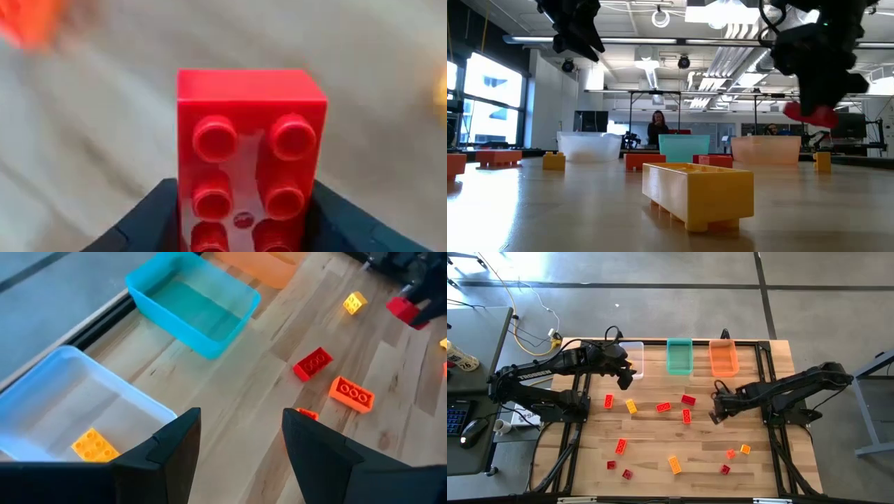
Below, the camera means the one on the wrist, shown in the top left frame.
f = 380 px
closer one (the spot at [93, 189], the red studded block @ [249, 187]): The red studded block @ [249, 187]
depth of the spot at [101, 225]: 0.210 metres
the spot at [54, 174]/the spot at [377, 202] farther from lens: The spot at [54, 174]
